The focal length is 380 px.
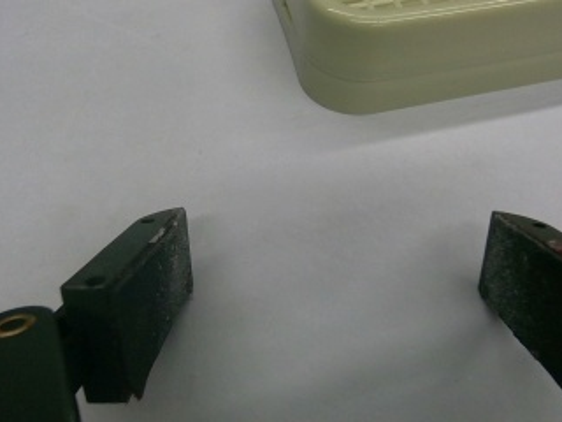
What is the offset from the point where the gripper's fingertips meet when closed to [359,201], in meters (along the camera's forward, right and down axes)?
(0.000, 0.008, -0.010)

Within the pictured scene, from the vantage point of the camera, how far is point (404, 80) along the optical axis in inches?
4.68

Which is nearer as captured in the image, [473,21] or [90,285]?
[90,285]

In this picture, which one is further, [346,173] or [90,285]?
[346,173]

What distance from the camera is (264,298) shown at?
101 mm

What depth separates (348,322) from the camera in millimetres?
96

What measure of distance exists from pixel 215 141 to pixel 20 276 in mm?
67

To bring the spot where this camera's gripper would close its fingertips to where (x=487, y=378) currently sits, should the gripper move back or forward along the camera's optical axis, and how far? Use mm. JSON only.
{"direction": "back", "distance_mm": 24}

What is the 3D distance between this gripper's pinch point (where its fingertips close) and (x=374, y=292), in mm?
22

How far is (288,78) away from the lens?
0.138m

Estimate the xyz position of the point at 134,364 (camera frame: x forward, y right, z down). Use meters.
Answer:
(0.067, -0.025, 0.027)

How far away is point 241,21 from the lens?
0.154 meters

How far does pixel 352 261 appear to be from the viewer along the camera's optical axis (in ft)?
0.342

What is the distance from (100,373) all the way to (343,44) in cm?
10.0

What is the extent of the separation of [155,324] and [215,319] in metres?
0.026

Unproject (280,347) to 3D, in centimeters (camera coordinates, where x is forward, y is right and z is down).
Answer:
(9.5, 0.0, 3.4)

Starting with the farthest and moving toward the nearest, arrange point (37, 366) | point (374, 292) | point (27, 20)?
point (27, 20) > point (374, 292) > point (37, 366)

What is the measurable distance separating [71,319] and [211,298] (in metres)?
0.042

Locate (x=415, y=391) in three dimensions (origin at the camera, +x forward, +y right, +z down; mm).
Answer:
(88, 32, 43)

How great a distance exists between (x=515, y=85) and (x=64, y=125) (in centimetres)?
15.7

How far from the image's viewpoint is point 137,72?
142 millimetres

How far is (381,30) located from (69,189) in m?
0.103

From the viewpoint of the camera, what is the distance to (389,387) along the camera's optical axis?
8.9cm

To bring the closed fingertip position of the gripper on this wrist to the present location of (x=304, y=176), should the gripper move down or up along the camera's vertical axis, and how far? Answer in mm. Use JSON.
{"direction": "up", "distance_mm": 18}

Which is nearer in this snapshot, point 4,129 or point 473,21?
point 473,21

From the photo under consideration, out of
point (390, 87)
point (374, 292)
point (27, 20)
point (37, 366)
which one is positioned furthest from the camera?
point (27, 20)

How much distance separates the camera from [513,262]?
0.250ft
